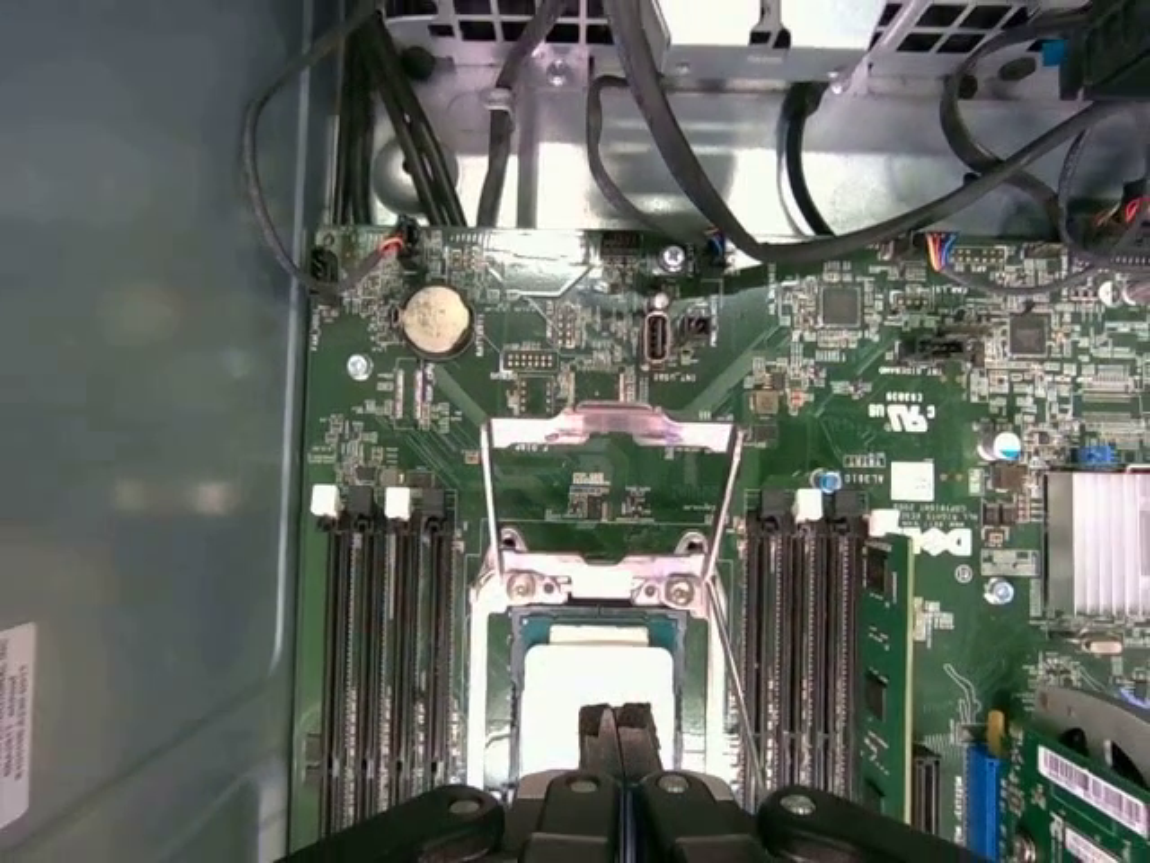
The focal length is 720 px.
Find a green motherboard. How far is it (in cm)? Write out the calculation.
Location: (836, 435)
Endpoints: (300, 538), (1048, 538)
Size in the image = 1048 - 300 = 748 px
Actual size ~ 22.6 cm
Distance from the camera = focal length * actual size / size in the image = 720 * 22.6 / 748 = 21.8 cm
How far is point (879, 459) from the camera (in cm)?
21.6
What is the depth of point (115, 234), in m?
0.125
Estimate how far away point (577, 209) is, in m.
0.233
